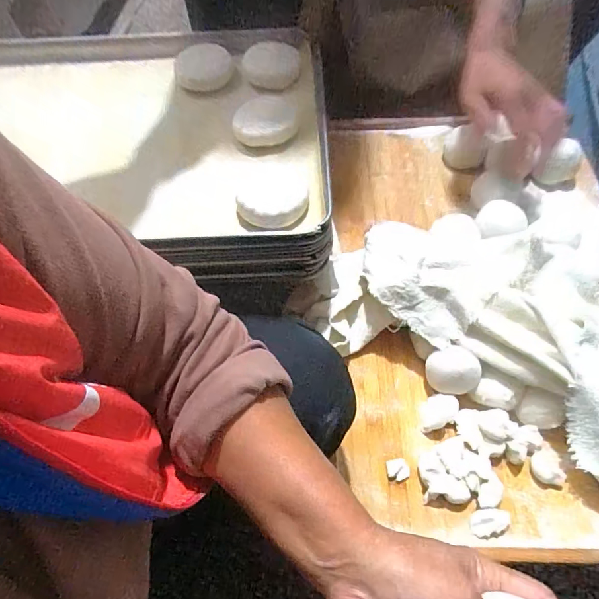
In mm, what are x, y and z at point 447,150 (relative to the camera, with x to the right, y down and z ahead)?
(232, -225, 731)

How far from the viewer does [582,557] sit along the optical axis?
1.312ft

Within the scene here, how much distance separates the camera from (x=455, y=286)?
0.500 m

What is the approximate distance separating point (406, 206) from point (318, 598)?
2.018ft

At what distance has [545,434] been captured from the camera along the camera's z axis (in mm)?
485

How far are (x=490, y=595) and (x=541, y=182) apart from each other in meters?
0.614

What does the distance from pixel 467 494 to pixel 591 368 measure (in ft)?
0.590

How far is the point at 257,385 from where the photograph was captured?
27.8 cm

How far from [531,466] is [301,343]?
11.38 inches

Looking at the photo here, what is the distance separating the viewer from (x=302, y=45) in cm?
66.5

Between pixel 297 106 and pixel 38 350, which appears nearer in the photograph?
pixel 38 350

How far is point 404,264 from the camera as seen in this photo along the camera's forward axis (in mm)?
507

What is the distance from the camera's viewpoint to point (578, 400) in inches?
17.26

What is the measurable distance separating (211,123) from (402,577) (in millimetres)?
569

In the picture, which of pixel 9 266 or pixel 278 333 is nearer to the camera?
pixel 9 266

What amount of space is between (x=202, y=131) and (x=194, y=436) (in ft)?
1.505

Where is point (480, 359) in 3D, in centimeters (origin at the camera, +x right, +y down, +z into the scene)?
(20.0, 7.2, 48.1)

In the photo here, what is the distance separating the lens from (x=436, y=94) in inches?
32.81

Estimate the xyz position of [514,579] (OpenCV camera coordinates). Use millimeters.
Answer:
(133, 174, 247)

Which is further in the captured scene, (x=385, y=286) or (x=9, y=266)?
(x=385, y=286)

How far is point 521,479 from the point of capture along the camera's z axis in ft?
1.485

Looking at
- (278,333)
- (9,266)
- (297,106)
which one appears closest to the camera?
(9,266)

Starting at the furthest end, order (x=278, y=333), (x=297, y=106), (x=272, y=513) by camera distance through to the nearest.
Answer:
(x=297, y=106), (x=278, y=333), (x=272, y=513)
